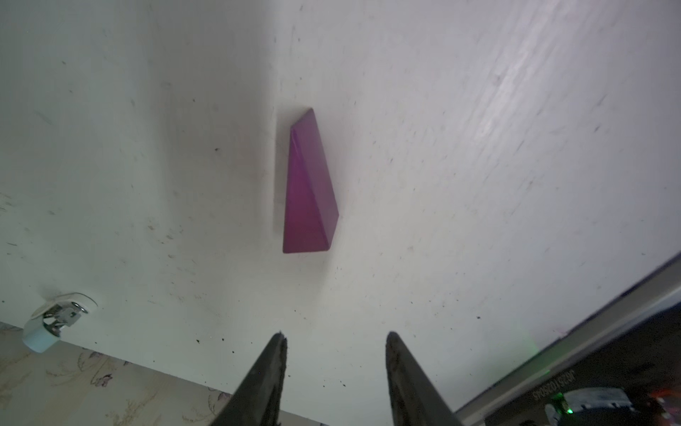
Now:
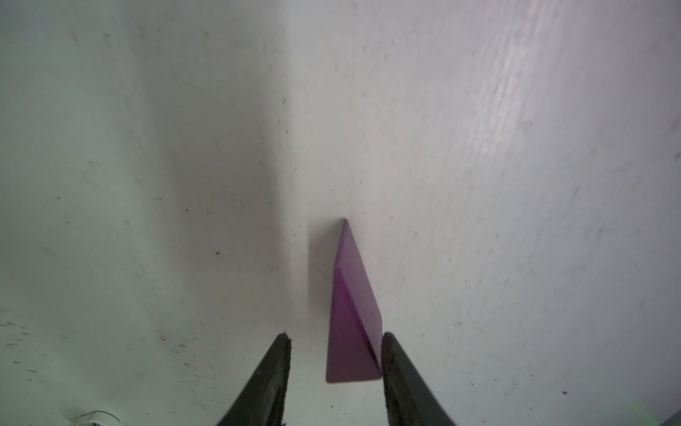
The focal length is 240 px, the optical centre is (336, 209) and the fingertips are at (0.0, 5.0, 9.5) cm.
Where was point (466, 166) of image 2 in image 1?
[443, 106]
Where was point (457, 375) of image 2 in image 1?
[401, 293]
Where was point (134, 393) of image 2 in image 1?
[115, 279]
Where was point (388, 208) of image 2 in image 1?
[373, 133]
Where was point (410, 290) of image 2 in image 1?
[377, 211]
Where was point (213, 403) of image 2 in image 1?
[190, 296]
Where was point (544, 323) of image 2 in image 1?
[475, 257]
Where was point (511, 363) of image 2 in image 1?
[444, 288]
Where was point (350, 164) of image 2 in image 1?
[349, 83]
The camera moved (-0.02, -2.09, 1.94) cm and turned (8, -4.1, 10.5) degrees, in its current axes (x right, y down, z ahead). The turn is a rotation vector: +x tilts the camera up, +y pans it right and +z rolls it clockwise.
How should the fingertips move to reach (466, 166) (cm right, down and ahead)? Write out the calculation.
In image 1: (443, 106)
Lens distortion: small, but non-square pixels can throw off triangulation
Estimated depth ≈ 8.4 cm
Right of the camera = (x - centre x) * depth / focal length = (466 - 336) * 8.4 / 240 = 4.5 cm
Down from the camera = (y - centre y) * depth / focal length = (166 - 209) * 8.4 / 240 = -1.5 cm
From the fingertips = (right, down, depth) - fingertips = (4.5, -1.5, 8.4) - (0.0, 5.0, 9.5) = (4.5, -6.5, -1.1) cm
Would closing now pinch that exact spot? no
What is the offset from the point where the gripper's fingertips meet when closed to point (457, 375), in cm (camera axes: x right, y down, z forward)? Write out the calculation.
In image 1: (401, 293)
Lens distortion: small
Corrected for the turn = (401, 293) rotated by (-8, 4.1, -10.5) degrees = (443, 319)
Shift in y = 319 - 375 = -56 px
Pixels from centre = 319 - 209 = 110 px
Depth = (focal length * move down - pixels from centre * move ahead) / shift = (240 * (-2.09) - 110 * 1.94) / (-56) = (-501.6 - 213.4) / (-56) = -715 / (-56) = 12.8 cm
Right of the camera ≈ 6.5 cm
Down from the camera ≈ 8.3 cm
From the fingertips = (right, down, depth) - fingertips = (6.5, 8.3, 12.8) - (0.0, 5.0, 9.5) = (6.5, 3.3, 3.3) cm
Would closing now pinch that exact spot? no
